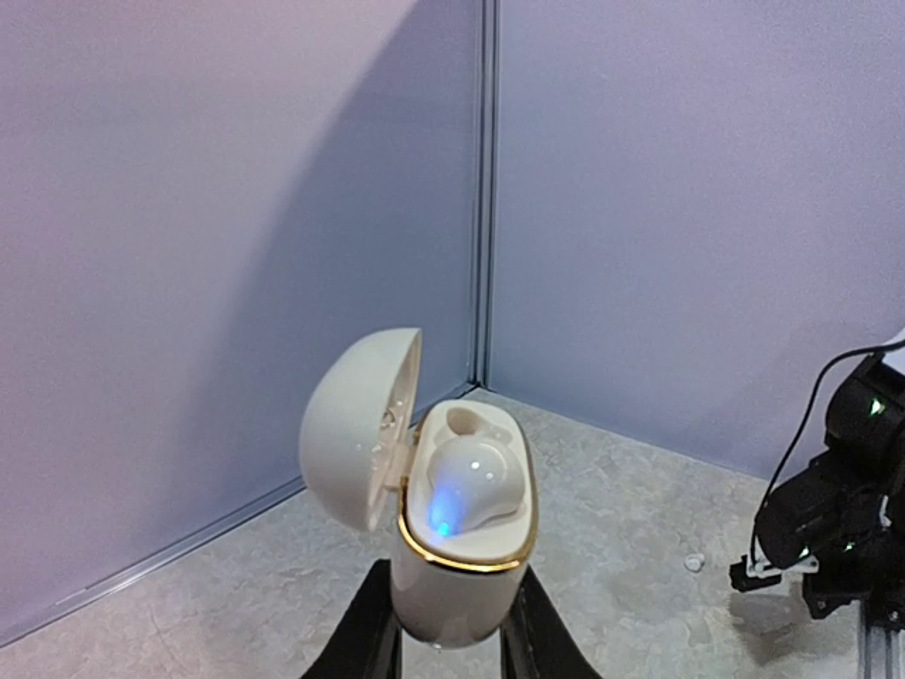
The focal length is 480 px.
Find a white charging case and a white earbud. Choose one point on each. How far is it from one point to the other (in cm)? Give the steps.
White charging case: pixel (457, 583), depth ≈ 6.5 cm
White earbud: pixel (475, 474), depth ≈ 7.2 cm
Gap in the image plane ≈ 1.6 cm
Depth gap = 7.2 − 6.5 = 0.7 cm
Distance = √(gap in the image plane² + depth gap²) = √(1.6² + 0.7²) = 1.7 cm
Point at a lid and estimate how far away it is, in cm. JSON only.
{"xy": [354, 449], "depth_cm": 7.6}
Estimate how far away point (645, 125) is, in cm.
65.7
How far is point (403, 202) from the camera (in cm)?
70.9
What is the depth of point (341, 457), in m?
0.076
